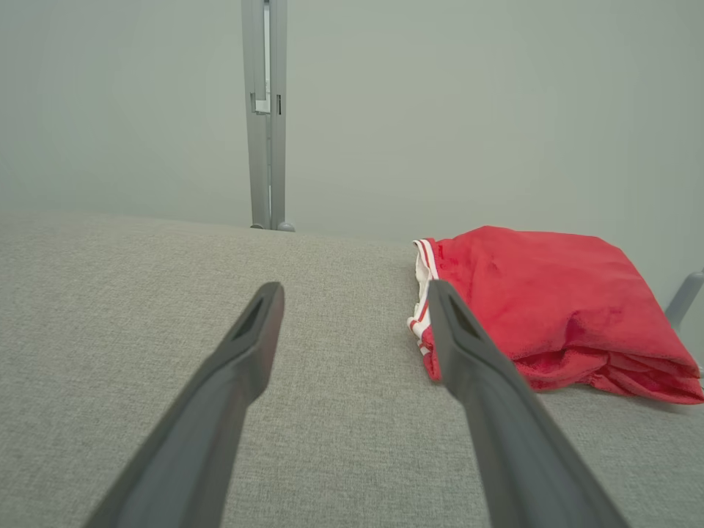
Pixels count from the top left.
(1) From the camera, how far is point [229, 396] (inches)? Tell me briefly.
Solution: About 2.8 inches.
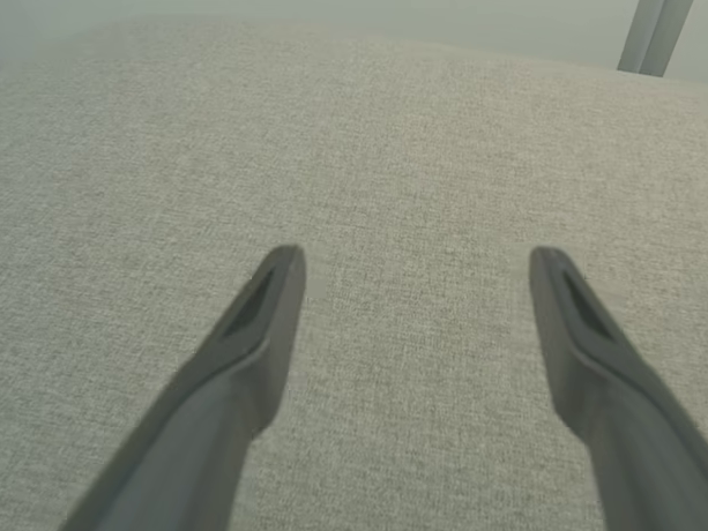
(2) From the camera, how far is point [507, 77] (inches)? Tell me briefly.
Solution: About 14.8 inches.
